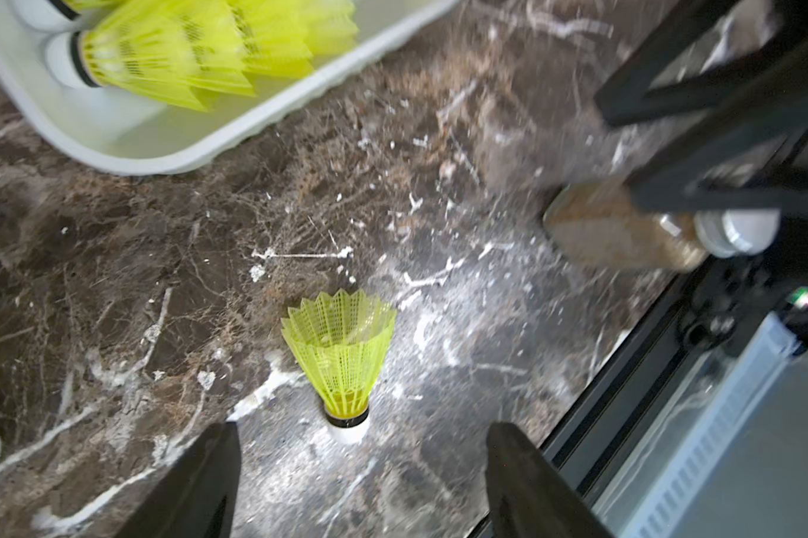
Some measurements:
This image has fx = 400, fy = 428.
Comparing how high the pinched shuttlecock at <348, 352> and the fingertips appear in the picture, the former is higher.
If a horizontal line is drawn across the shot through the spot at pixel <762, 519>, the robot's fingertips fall above it.
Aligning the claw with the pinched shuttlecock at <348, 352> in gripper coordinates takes 0.6 cm left and 7.0 cm down.
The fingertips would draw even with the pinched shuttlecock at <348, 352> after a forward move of 9.7 cm.
